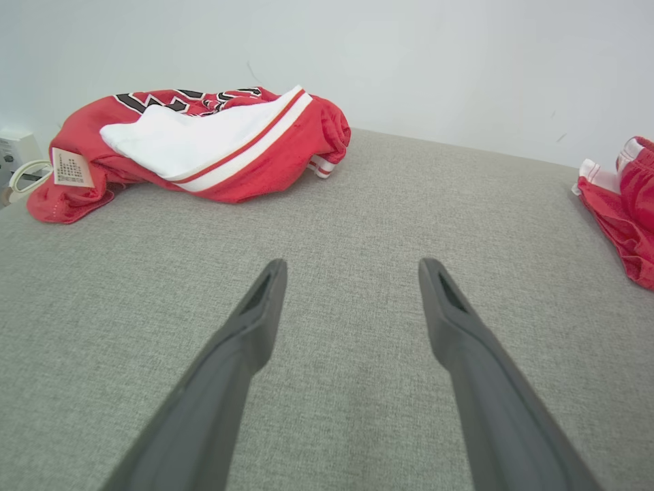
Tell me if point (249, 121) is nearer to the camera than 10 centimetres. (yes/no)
no
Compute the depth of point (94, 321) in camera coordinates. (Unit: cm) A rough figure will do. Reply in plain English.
Looking through the camera, point (94, 321) is about 18 centimetres away.
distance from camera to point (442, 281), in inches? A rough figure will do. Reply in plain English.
The camera sees point (442, 281) at a depth of 4 inches.
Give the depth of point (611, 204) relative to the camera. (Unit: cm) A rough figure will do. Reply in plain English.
From the lens, point (611, 204) is about 27 centimetres away.
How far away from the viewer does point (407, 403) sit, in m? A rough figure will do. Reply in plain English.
The camera is separated from point (407, 403) by 0.15 metres.
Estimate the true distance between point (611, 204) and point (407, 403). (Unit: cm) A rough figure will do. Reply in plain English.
The straight-line distance between point (611, 204) and point (407, 403) is 26 centimetres.
